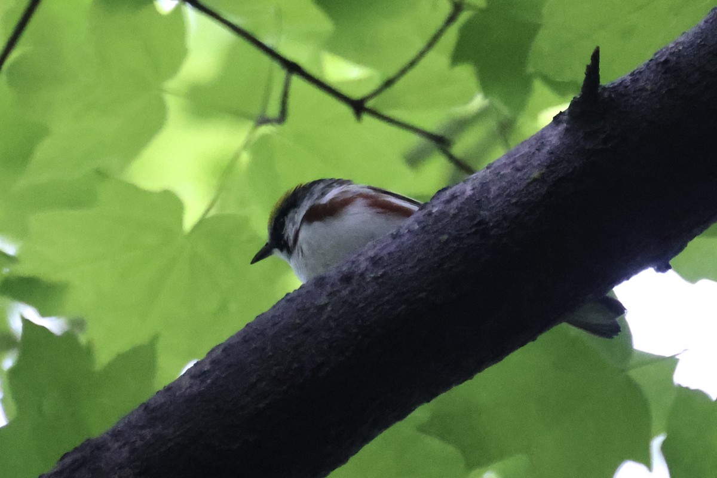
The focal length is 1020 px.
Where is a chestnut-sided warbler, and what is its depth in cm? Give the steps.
Location: (359, 222)
Opposite edges: (273, 208), (624, 311)
Span in the image = √((624 - 273)² + (311 - 208)²) = 366 px
Physical span ≈ 11.0 cm
Distance from the camera = focal length · physical span / span in the image = 1020 · 11.0 / 366 = 30.7 cm
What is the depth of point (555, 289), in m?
0.223
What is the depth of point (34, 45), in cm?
28.1
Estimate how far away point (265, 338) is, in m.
0.230
